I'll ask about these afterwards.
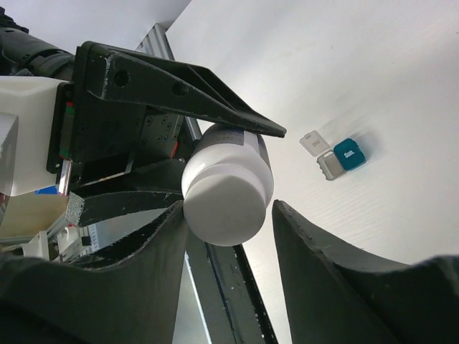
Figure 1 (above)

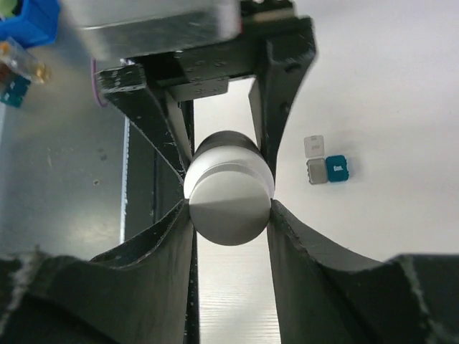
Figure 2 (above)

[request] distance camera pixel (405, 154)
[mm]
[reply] about 418 mm
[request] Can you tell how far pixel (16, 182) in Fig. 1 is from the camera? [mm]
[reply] about 138 mm
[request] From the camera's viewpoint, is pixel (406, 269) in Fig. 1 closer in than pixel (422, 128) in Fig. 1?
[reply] yep
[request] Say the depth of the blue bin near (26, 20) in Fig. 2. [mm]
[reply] about 611 mm
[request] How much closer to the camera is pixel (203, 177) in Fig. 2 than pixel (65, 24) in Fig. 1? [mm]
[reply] 532 mm
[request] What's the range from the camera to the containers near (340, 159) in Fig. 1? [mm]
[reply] about 385 mm
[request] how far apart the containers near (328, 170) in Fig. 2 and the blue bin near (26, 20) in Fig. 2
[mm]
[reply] about 711 mm
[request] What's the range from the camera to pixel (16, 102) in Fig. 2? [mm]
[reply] about 656 mm
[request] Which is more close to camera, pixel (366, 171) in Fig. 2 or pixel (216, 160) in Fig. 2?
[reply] pixel (216, 160) in Fig. 2
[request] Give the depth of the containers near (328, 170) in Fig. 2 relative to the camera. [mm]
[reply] about 423 mm
